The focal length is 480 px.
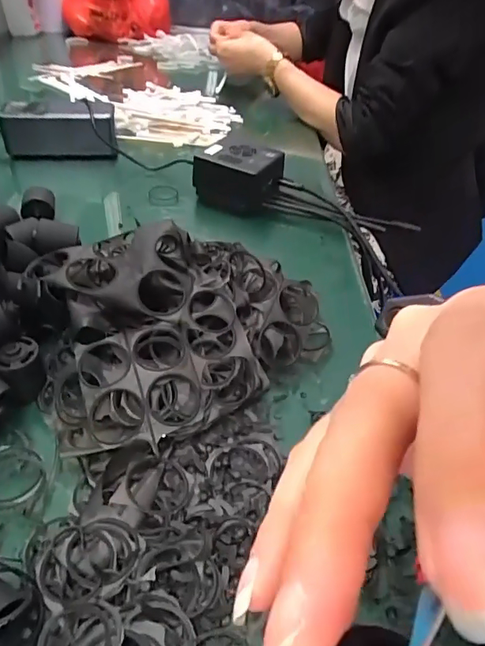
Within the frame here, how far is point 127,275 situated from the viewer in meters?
0.324

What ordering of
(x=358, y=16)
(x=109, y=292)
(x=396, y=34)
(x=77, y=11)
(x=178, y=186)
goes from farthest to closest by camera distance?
(x=77, y=11) → (x=358, y=16) → (x=396, y=34) → (x=178, y=186) → (x=109, y=292)

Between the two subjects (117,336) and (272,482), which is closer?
(272,482)

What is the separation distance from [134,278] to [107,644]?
206 millimetres

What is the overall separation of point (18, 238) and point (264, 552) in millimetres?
375

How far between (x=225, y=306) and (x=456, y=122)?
614 mm

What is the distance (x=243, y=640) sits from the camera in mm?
217

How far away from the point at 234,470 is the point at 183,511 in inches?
1.50

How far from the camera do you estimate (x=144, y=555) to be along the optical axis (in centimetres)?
23.0

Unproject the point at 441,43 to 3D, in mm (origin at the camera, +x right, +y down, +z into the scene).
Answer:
(261, -367, 627)

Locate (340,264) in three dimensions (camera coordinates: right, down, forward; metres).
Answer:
(0.093, -0.056, 0.453)

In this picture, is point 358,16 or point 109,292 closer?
point 109,292

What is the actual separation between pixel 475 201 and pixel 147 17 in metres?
0.796

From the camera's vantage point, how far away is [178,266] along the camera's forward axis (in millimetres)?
361

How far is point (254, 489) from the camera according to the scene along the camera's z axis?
27.1 centimetres

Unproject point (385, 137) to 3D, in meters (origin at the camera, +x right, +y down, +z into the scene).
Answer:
(0.197, -0.256, 0.659)

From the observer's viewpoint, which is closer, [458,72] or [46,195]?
[46,195]

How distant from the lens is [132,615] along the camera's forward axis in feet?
0.695

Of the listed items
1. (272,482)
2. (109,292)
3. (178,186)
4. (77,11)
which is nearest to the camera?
(272,482)

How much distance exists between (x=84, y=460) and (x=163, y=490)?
0.166 ft

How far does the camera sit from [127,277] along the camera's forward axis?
323mm

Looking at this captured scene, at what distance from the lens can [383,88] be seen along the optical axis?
0.631 meters

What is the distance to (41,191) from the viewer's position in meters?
0.464
